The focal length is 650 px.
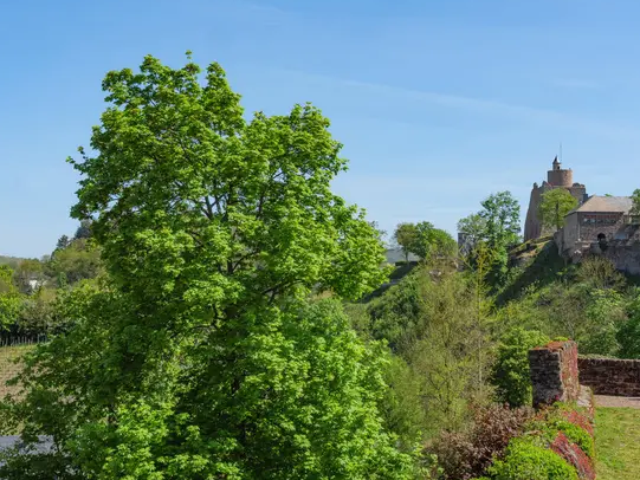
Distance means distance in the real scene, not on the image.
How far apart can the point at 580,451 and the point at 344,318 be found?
614cm

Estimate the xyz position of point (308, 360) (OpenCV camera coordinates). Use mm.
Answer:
(-268, 2697, 14679)

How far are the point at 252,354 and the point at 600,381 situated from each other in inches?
618

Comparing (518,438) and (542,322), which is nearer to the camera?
(518,438)

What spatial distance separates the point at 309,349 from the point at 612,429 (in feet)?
31.3

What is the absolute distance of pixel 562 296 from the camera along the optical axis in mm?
58063

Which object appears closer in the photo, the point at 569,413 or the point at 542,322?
the point at 569,413

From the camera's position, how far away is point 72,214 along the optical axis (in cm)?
1653

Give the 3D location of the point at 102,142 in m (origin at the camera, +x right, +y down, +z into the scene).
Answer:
(-5.58, -2.50, 16.56)

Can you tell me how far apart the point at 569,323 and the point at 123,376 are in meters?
36.2

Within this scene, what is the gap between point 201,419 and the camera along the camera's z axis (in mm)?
15106

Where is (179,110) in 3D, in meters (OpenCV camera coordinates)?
(-3.54, -3.26, 16.26)

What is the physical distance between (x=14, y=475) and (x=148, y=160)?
8.08m

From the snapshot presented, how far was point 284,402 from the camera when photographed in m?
14.3

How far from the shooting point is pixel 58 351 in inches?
636

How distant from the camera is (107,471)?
42.4ft

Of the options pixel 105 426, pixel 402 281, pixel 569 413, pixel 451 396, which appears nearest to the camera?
pixel 105 426

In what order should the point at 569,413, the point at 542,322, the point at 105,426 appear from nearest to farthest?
the point at 105,426 → the point at 569,413 → the point at 542,322

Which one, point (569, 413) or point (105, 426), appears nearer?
point (105, 426)

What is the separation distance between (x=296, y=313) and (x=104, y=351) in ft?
15.3

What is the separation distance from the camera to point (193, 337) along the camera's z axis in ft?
54.1

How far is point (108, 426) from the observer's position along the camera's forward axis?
14.0m

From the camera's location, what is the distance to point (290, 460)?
14.8 m
